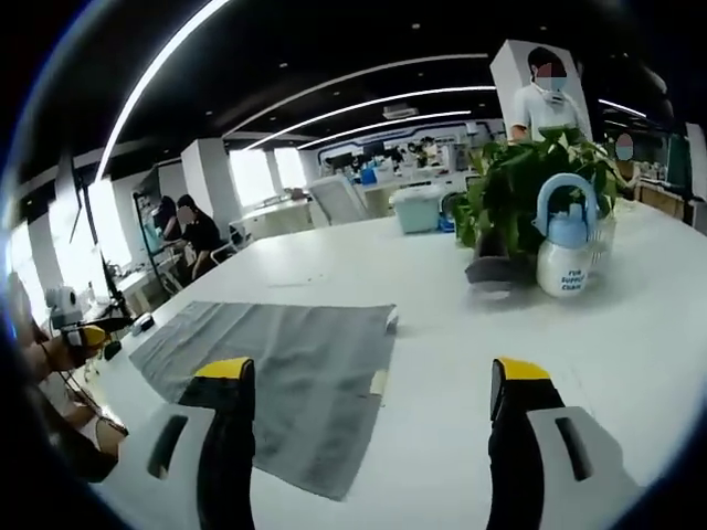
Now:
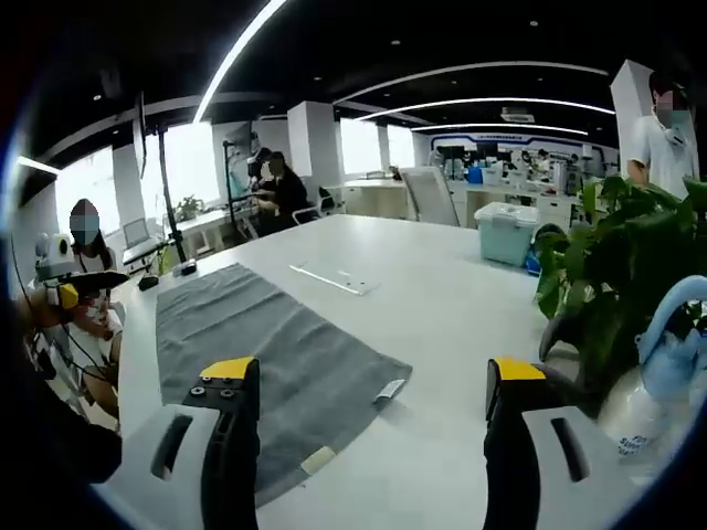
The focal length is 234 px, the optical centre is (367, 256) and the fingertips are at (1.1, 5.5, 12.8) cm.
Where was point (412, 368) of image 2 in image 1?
[395, 305]
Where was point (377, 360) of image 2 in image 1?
[369, 311]
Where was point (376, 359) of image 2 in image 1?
[368, 310]
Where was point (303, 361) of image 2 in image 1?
[315, 334]
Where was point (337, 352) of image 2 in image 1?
[338, 318]
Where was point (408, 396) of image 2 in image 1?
[406, 320]
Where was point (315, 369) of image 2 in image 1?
[330, 334]
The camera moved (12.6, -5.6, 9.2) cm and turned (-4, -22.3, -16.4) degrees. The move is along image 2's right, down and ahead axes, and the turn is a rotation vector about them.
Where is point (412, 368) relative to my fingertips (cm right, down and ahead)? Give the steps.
Same point in image 1: (395, 305)
Lens distortion: small
Without the rotation = (395, 305) rotated by (4, 22.3, 16.4) degrees = (479, 314)
Disparity in x = 479 - 412 = 67 px
Pixels from centre = 479 - 367 = 112 px
Depth = (focal length * move right - pixels from centre * move ahead) / disparity = (234 * 12.6 - 112 * 9.2) / 67 = (2948.4 - 1030.4) / 67 = 1918 / 67 = 28.6 cm
Right of the camera: about 6.1 cm
Down from the camera: about 15.2 cm
From the fingertips = (right, down, depth) - fingertips = (6.1, 15.2, 28.6) - (1.1, 5.5, 12.8) = (5.0, 9.7, 15.8) cm
Would the fingertips close on that exact spot? no
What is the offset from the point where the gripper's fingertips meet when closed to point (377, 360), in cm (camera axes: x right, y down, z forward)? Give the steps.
Same point in image 1: (369, 311)
Lens distortion: small
Without the rotation = (369, 311) rotated by (4, 22.3, 16.4) degrees = (448, 309)
Disparity in x = 448 - 377 = 71 px
Pixels from centre = 448 - 367 = 81 px
Depth = (focal length * move right - pixels from centre * move ahead) / disparity = (234 * 12.6 - 81 * 9.2) / 71 = (2948.4 - 745.2) / 71 = 2203.2 / 71 = 31.0 cm
Right of the camera: about 1.4 cm
Down from the camera: about 14.9 cm
From the fingertips = (right, down, depth) - fingertips = (1.4, 14.9, 31.0) - (1.1, 5.5, 12.8) = (0.3, 9.4, 18.2) cm
Would the fingertips close on that exact spot? no
